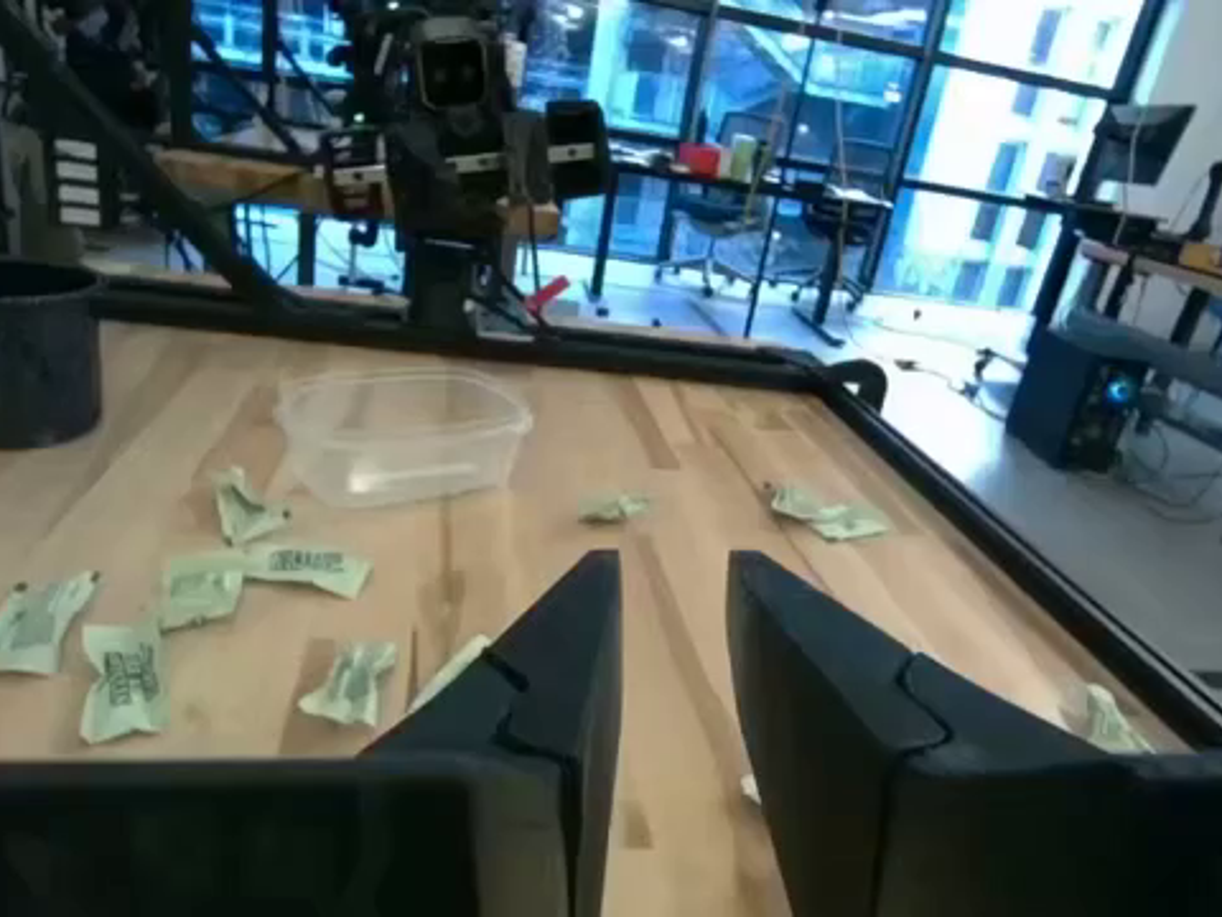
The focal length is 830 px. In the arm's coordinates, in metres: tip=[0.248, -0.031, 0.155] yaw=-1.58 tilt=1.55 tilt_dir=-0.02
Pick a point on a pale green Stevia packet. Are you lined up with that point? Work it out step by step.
Pale green Stevia packet: pixel (344, 699)
Spot straight below the gripper: below the picture
Error right in the picture ≈ -0.092 m
Error up in the picture ≈ 0.162 m
Picture right, in the arm's axes = (cos(yaw), sin(yaw)) = (cos(-1.58), sin(-1.58)) = (-0.009, -1.000)
Picture up, in the arm's axes = (-sin(yaw), cos(yaw)) = (1.000, -0.009)
Move = error right × picture right + error up × picture up = -0.092 × (-0.009, -1.000) + 0.162 × (1.000, -0.009) = (0.163, 0.091) m
Goal = tip + move = (0.248, -0.031) + (0.163, 0.091) = (0.411, 0.060) m
Distance to move = √(0.163² + 0.091²) = 0.187 m
Lined up (within 0.02 m)? 0.187 ≥ 0.02, so no
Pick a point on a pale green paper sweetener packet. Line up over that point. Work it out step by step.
Pale green paper sweetener packet: pixel (202, 582)
Spot straight below the gripper: below the picture
Error right in the picture ≈ -0.177 m
Error up in the picture ≈ 0.229 m
Picture right, in the arm's axes = (cos(yaw), sin(yaw)) = (cos(-1.58), sin(-1.58)) = (-0.009, -1.000)
Picture up, in the arm's axes = (-sin(yaw), cos(yaw)) = (1.000, -0.009)
Move = error right × picture right + error up × picture up = -0.177 × (-0.009, -1.000) + 0.229 × (1.000, -0.009) = (0.231, 0.175) m
Goal = tip + move = (0.248, -0.031) + (0.231, 0.175) = (0.479, 0.144) m
Distance to move = √(0.231² + 0.175²) = 0.290 m
Lined up already (within 0.02 m)? 0.290 ≥ 0.02, so no
